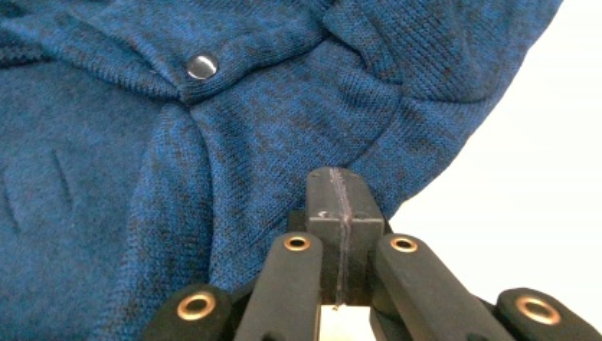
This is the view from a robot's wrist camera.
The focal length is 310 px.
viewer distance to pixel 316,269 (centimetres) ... 6
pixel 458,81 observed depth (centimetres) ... 11
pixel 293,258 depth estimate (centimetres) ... 7
